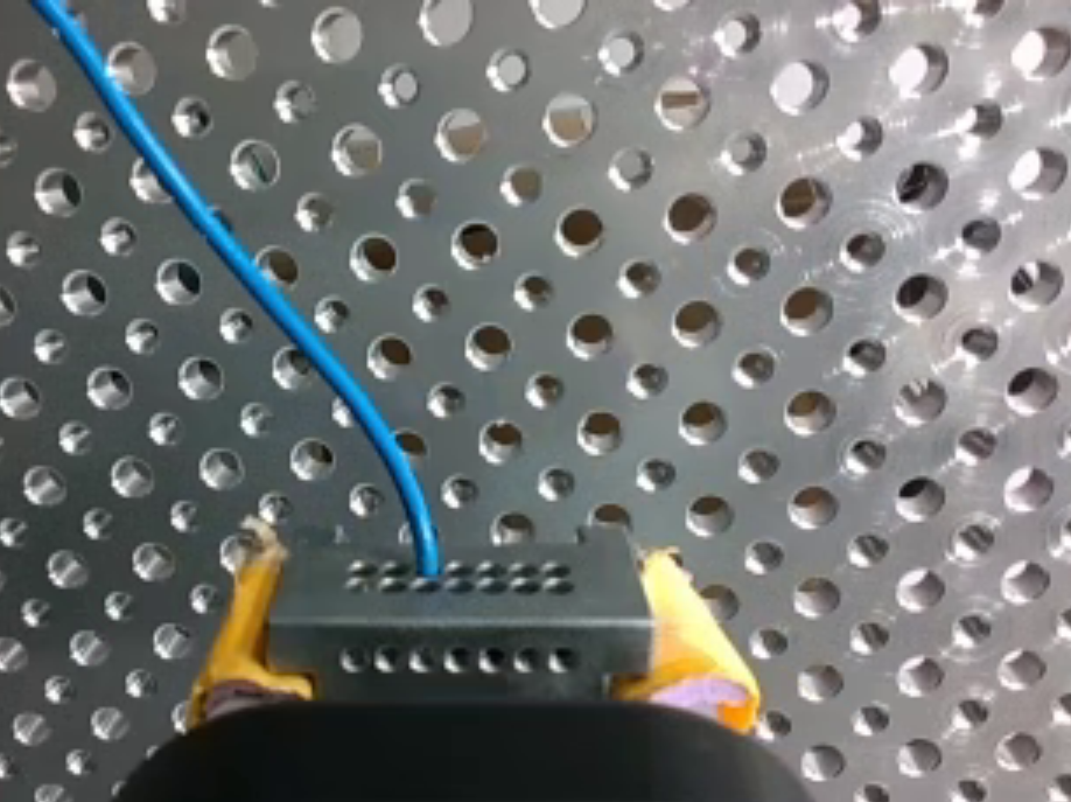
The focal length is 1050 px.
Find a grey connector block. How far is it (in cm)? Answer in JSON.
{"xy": [526, 625], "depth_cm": 11.1}
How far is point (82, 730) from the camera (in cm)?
25.1
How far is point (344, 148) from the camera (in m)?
0.201
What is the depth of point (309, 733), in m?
0.082
